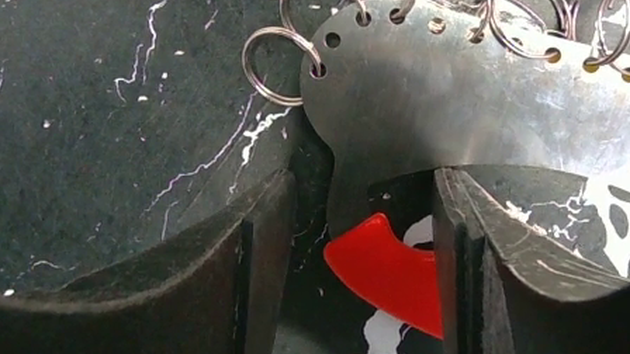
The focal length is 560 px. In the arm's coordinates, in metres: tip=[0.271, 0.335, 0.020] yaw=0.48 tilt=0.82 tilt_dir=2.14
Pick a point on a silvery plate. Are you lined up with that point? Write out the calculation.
Silvery plate: pixel (504, 101)
Going straight down, the gripper lands at: (363, 173)
Offset right in the image ≈ 0.038 m
Offset up in the image ≈ 0.021 m
Image right, in the arm's axes = (cos(yaw), sin(yaw)) = (cos(0.48), sin(0.48)) = (0.887, 0.462)
Image up, in the arm's axes = (-sin(yaw), cos(yaw)) = (-0.462, 0.887)
Move = offset right · image right + offset up · image up = 0.038 · (0.887, 0.462) + 0.021 · (-0.462, 0.887) = (0.024, 0.036) m
Goal = tip + move = (0.271, 0.335) + (0.024, 0.036) = (0.295, 0.371) m
Distance to move = √(0.024² + 0.036²) = 0.043 m
Lined up (within 0.02 m)? 0.043 ≥ 0.02, so no
